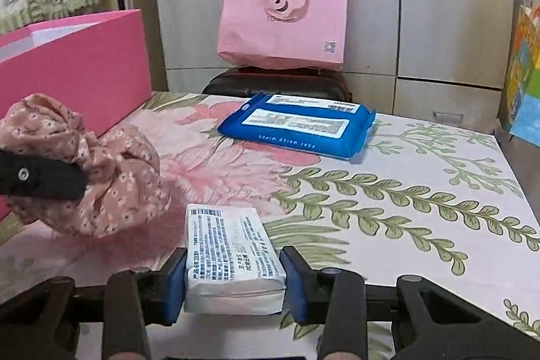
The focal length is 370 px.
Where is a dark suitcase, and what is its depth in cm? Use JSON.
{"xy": [276, 84], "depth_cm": 84.6}
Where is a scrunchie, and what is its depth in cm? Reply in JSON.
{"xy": [110, 169], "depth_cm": 17.1}
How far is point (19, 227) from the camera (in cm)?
23.2
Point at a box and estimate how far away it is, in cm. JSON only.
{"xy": [56, 81], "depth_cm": 27.6}
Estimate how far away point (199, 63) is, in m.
1.067
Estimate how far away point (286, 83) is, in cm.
84.4
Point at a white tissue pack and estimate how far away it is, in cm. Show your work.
Location: (232, 258)
Opposite edges: (186, 259), (279, 260)
Size in the image = sqrt((279 - 186)^2 + (260 - 259)^2) = 93 px
True size ≈ 3.3 cm
Depth = focal length * true size / size in the image = 370 * 3.3 / 93 = 13.1 cm
